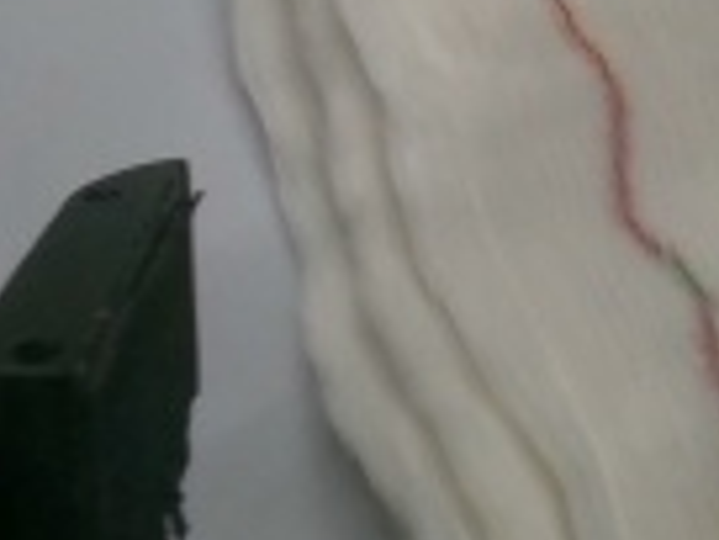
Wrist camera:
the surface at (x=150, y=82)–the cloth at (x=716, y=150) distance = 3.5 inches
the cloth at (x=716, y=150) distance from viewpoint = 7.0 inches
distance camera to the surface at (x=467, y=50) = 7.1 inches
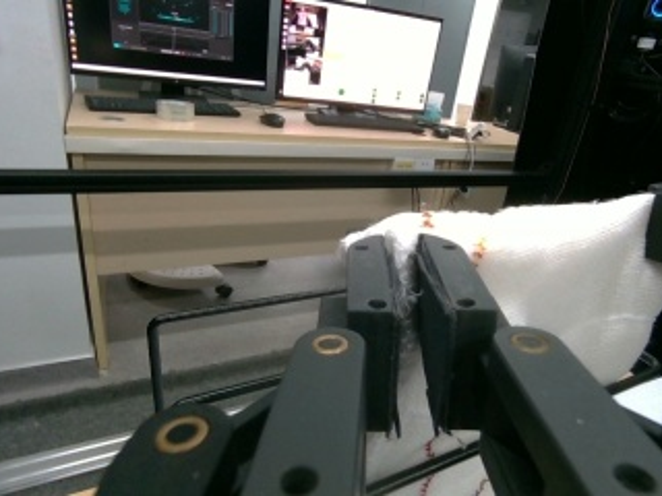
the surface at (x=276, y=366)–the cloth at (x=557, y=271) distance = 57.5 inches
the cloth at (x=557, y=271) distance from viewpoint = 5.1 inches
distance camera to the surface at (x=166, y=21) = 56.1 inches
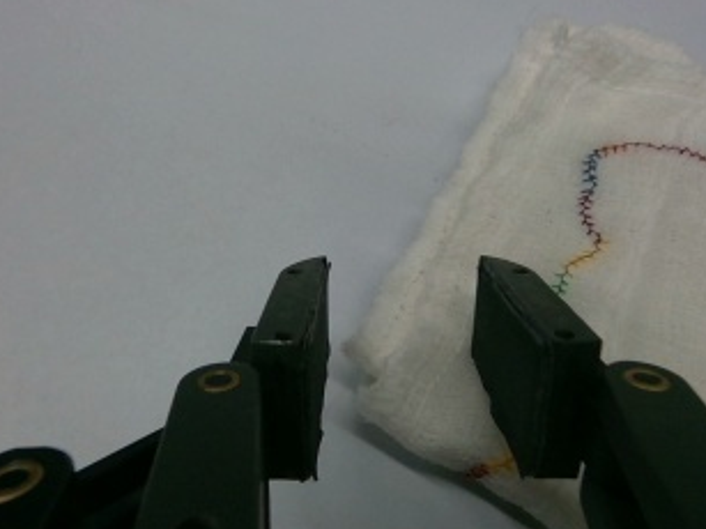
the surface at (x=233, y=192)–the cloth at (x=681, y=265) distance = 4.8 inches
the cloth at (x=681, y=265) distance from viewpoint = 4.3 inches
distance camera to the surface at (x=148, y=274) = 5.7 inches
